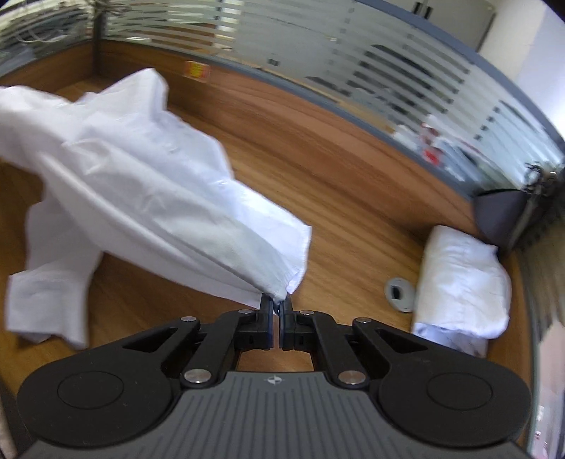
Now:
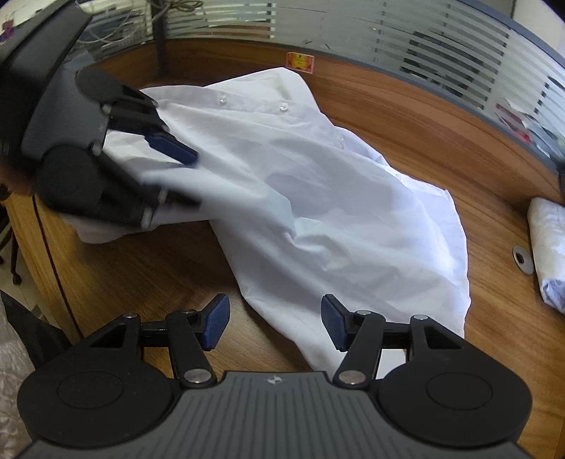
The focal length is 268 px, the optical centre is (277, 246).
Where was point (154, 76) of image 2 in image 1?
[86, 74]
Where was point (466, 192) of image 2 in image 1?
[345, 214]
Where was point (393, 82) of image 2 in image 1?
[278, 93]
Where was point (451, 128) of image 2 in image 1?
[336, 143]
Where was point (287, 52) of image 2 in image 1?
[186, 61]
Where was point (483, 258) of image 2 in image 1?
[336, 288]
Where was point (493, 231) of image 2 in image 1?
[366, 260]
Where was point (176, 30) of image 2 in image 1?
[109, 32]
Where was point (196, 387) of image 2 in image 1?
on the gripper
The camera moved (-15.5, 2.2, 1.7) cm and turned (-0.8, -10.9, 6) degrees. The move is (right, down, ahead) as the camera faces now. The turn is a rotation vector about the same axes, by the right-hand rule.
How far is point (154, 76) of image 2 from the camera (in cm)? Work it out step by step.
In image 1: (86, 74)
Lens distortion: too large to triangulate
Depth: about 61.1 cm
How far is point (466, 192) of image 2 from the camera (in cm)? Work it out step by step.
In image 1: (345, 214)
Lens distortion: too large to triangulate
Depth: about 38.6 cm
